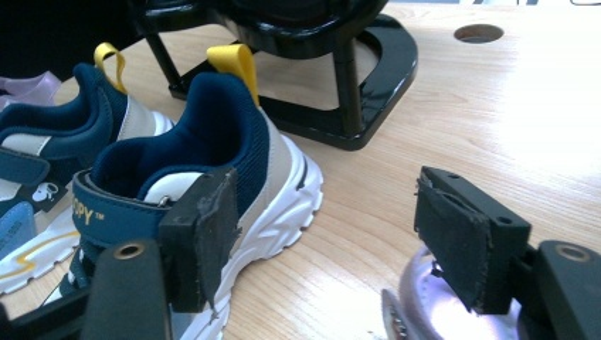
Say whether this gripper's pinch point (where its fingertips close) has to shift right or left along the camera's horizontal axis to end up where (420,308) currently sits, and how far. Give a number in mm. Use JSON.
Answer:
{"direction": "right", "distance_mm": 38}

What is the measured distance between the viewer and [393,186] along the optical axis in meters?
0.22

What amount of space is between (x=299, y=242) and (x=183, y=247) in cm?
14.2

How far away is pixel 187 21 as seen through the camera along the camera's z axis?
0.883 ft

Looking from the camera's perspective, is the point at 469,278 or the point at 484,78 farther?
the point at 484,78

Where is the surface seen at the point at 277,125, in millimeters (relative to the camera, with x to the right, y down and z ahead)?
(-22, -42, 298)

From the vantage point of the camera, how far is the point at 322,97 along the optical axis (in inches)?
12.61

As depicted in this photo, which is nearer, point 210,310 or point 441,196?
point 441,196

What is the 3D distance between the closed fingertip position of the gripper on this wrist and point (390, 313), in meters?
0.06

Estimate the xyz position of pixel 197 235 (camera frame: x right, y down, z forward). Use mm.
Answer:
(-23, 15, 70)

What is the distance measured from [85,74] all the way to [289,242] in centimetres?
18.8

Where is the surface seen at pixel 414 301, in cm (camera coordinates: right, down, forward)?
(4.5, 5.2, 12.1)

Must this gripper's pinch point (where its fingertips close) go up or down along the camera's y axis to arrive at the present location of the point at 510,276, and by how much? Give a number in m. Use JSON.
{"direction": "down", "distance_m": 0.018}

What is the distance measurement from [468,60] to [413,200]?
0.635 ft

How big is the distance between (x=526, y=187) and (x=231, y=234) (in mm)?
199

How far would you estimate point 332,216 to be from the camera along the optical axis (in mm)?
215

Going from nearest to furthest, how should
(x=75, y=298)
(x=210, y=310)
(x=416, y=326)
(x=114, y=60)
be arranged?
(x=75, y=298) → (x=416, y=326) → (x=210, y=310) → (x=114, y=60)

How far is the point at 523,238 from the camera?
67 millimetres

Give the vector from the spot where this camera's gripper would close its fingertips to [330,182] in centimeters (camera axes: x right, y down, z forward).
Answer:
(1.5, 0.3, 12.6)

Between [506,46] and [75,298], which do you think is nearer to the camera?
[75,298]

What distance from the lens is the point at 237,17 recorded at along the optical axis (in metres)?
0.22

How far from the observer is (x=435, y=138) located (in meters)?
0.25

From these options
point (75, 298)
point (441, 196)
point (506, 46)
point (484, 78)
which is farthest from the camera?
point (506, 46)

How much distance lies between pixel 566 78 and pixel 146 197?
33.8 centimetres

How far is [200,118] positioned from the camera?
0.18 meters

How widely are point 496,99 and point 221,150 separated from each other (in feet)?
0.77

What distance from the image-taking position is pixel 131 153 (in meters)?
0.17
